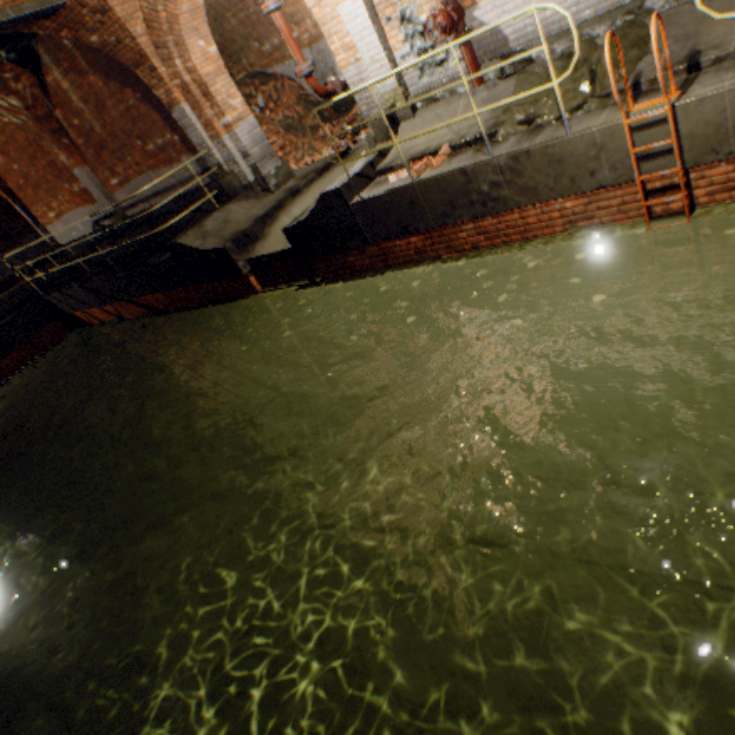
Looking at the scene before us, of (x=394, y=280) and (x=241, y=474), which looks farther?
(x=241, y=474)

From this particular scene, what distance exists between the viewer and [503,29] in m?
7.60

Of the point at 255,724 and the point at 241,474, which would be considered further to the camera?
the point at 241,474

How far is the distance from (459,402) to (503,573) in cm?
337

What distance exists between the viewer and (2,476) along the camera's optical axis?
52.2 feet

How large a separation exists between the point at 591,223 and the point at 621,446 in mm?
3583

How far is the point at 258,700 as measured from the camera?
344 inches

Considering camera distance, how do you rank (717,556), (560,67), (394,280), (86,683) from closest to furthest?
(717,556) → (560,67) → (394,280) → (86,683)

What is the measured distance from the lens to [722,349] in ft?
21.5

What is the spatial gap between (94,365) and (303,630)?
39.0ft

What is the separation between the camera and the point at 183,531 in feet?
44.7

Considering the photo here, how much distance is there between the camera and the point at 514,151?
636 cm

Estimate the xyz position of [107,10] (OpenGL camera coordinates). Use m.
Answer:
(-4.49, 6.29, -10.32)

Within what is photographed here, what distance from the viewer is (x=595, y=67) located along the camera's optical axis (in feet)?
20.5

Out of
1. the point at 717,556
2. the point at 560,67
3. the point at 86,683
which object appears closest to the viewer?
the point at 717,556

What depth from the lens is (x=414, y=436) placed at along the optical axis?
1079cm

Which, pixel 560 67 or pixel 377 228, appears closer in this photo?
pixel 560 67

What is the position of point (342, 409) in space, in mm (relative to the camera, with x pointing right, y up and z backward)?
(-492, -962, -12308)

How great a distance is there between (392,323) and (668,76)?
5655mm

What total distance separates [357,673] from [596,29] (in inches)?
380

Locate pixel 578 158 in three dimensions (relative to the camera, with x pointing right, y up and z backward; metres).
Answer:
(2.44, 2.40, -5.94)

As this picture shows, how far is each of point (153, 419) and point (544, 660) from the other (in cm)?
1477

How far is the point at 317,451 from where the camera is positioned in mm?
12408
